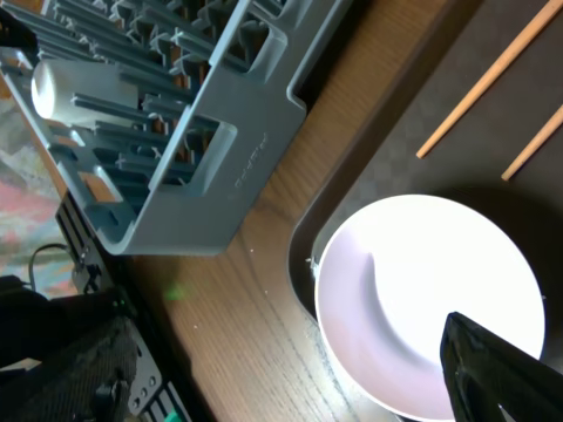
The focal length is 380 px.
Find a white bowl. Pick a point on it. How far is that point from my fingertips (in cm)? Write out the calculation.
Where the fingertips would meet: at (279, 348), depth ≈ 9.5 cm
White bowl: at (420, 261), depth ≈ 24.1 cm
Ahead = object depth − fingertip depth = 24.1 − 9.5 = 14.6 cm
Right of the fingertips ≈ 8.9 cm
Down from the fingertips ≈ -0.1 cm
Total distance = √(ahead² + right² + down²) = √(14.6² + 8.9² + (-0.1)²) = 17.1 cm
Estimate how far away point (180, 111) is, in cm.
30.6
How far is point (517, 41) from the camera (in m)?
0.216
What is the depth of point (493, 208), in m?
0.223
